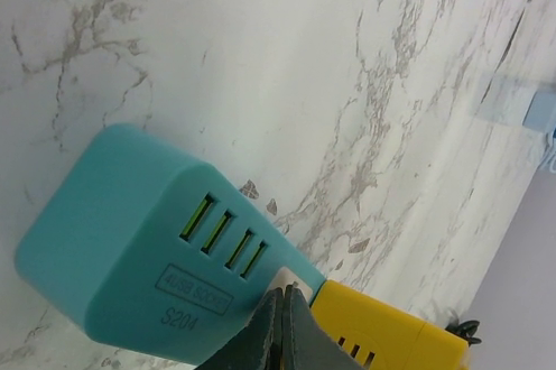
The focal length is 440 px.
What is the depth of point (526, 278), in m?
0.834
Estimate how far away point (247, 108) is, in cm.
14.8
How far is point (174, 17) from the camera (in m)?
0.114
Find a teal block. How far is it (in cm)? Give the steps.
Pixel: (147, 255)
Endpoints: (95, 341), (233, 186)
Size in the image = sqrt((233 - 95)^2 + (341 - 186)^2) = 208 px
Physical size: about 4.9 cm
Distance from the camera = focal length * physical size / size in the image = 440 * 4.9 / 208 = 10.4 cm
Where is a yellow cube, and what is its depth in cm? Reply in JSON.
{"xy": [392, 336], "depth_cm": 16.0}
